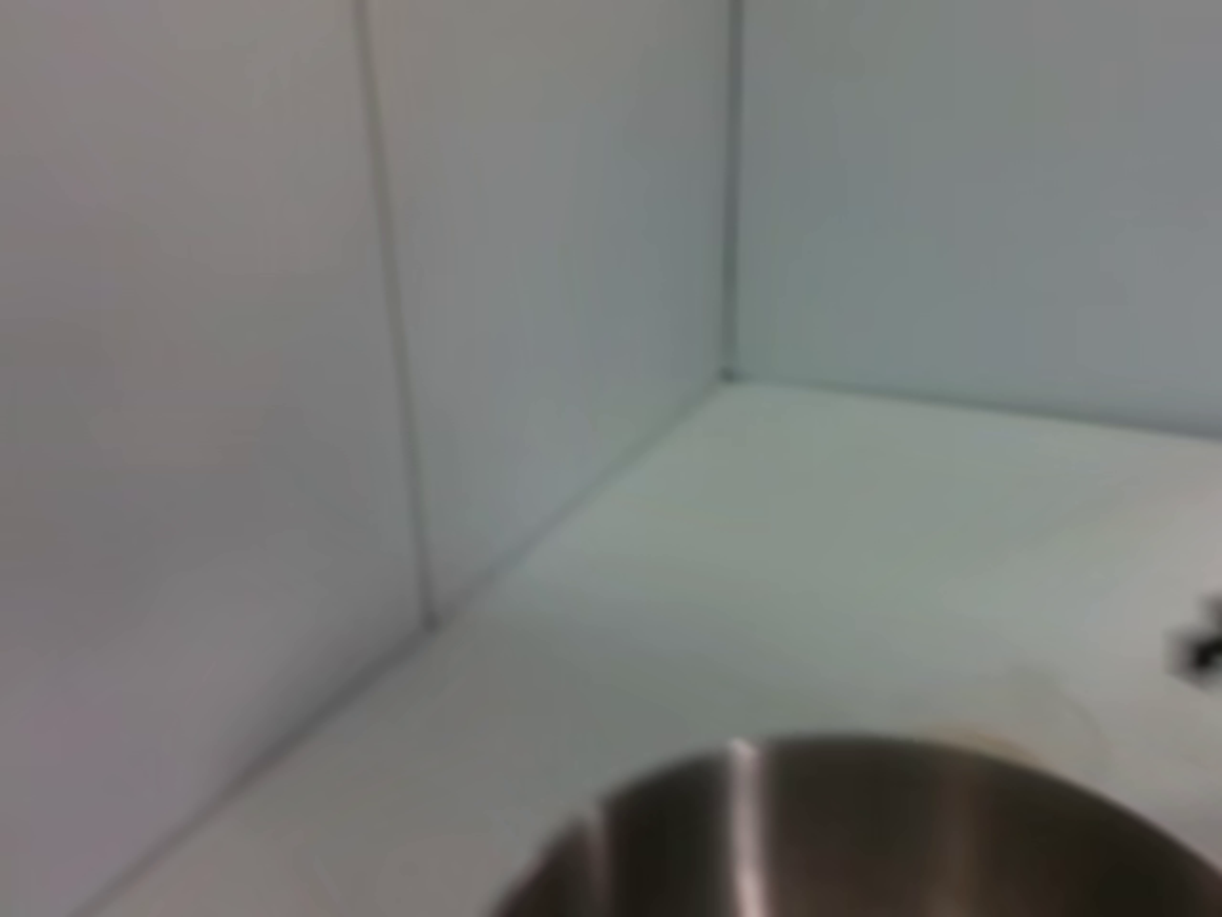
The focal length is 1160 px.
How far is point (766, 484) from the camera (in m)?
0.75
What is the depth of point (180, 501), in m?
0.46
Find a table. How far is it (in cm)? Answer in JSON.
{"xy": [858, 553], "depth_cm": 66.6}
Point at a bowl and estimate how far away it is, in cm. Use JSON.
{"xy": [879, 841], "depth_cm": 39.9}
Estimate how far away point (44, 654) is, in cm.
41.9
